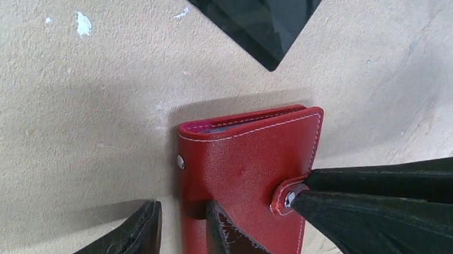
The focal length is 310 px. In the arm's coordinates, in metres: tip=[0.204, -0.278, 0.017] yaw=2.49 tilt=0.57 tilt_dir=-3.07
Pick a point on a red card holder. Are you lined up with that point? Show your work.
Red card holder: at (247, 152)
Spot straight below the gripper: (183, 207)
Offset right in the image ~ 0.029 m
Offset up in the image ~ 0.026 m
Image right, in the arm's axes = (cos(yaw), sin(yaw)) = (cos(2.49), sin(2.49)) = (-0.795, 0.606)
Image up, in the arm's axes = (-sin(yaw), cos(yaw)) = (-0.606, -0.795)
Move = offset right * image right + offset up * image up = 0.029 * (-0.795, 0.606) + 0.026 * (-0.606, -0.795) = (-0.039, -0.003) m
New position = tip + move = (0.204, -0.278) + (-0.039, -0.003) = (0.165, -0.281) m
Length of the move = sqrt((-0.039)**2 + (-0.003)**2) = 0.039 m
Lined up (within 0.02 m)? 0.039 >= 0.02, so no
